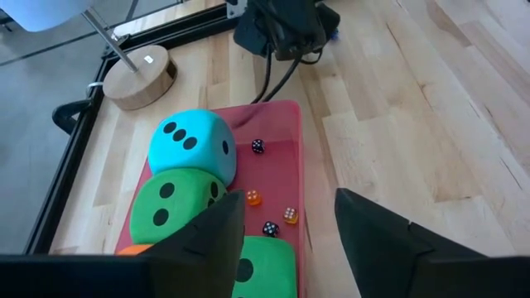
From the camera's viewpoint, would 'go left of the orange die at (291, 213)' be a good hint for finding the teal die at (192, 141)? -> Yes.
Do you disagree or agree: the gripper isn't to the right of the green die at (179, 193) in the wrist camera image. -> Disagree.
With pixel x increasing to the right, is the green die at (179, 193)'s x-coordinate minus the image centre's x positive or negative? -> Negative.
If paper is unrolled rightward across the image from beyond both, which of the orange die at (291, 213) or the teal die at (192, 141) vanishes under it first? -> The teal die.
